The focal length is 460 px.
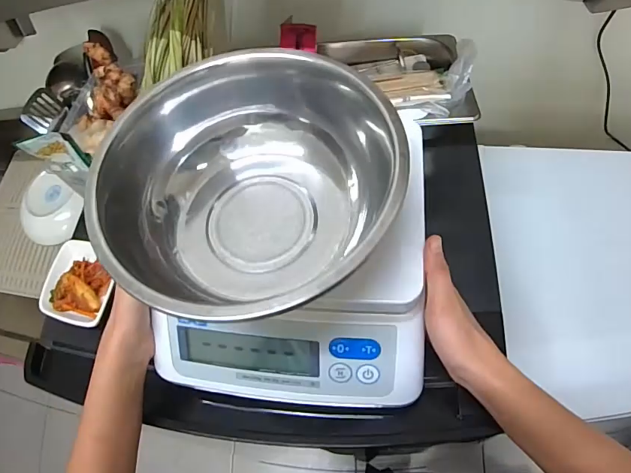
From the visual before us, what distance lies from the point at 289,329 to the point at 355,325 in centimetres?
5.5

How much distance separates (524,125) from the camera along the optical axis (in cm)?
91.6

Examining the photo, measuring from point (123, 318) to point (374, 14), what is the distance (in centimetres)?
67.0

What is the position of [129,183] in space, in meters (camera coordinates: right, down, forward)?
(-0.145, -0.036, 0.336)

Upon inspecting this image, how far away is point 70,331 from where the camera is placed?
50.5 cm

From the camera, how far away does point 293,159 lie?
16.33 inches

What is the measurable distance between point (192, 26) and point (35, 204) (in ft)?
2.223

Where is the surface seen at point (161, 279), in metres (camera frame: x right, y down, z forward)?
(-0.120, 0.036, 0.347)

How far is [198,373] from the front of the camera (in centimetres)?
39.8

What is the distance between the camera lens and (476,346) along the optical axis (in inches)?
12.87

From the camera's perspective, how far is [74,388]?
444 mm

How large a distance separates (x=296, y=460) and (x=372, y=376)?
1149 millimetres

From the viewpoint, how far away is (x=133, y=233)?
13.37 inches

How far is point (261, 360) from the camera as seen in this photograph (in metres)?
0.390

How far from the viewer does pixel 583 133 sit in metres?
0.946

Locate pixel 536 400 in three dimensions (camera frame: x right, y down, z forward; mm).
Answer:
(165, 135, 314)
